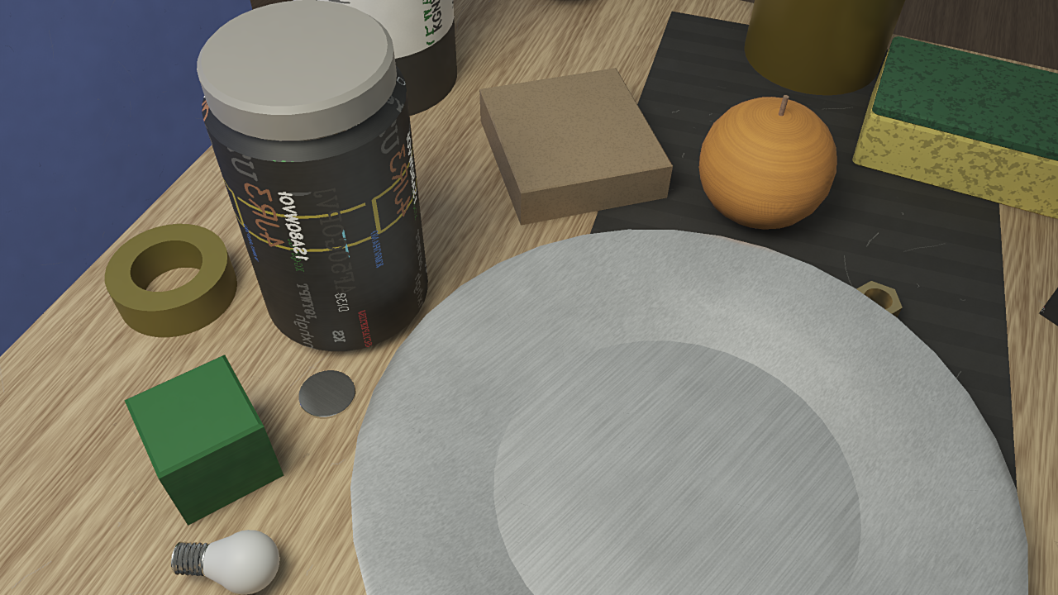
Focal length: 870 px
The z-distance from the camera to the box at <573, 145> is forty-five centimetres.
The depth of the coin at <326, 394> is thirty-eight centimetres.
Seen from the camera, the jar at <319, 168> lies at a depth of thirty-one centimetres.
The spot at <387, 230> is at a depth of thirty-five centimetres.
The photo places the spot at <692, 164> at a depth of forty-eight centimetres.
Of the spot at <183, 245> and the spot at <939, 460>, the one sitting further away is the spot at <183, 245>.
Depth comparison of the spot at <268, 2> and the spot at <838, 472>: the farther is the spot at <268, 2>.
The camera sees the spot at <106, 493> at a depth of thirty-five centimetres.
